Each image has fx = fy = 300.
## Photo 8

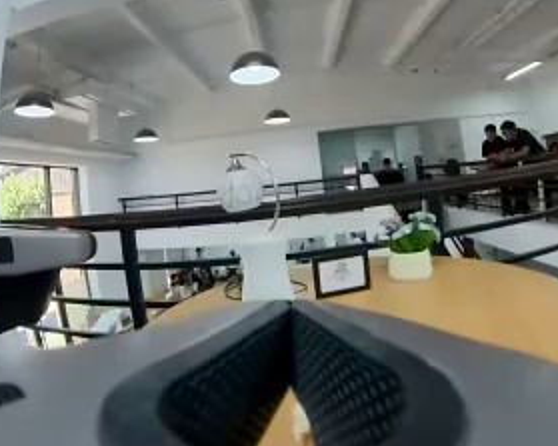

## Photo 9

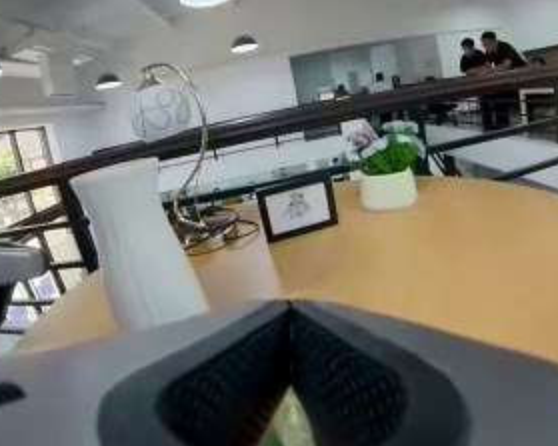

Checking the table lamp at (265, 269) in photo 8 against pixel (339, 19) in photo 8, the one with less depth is the table lamp at (265, 269) in photo 8.
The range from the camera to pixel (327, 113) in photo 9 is 0.89m.
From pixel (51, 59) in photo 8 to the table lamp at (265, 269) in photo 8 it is 4.74m.
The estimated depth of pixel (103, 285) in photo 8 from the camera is 5.10m.
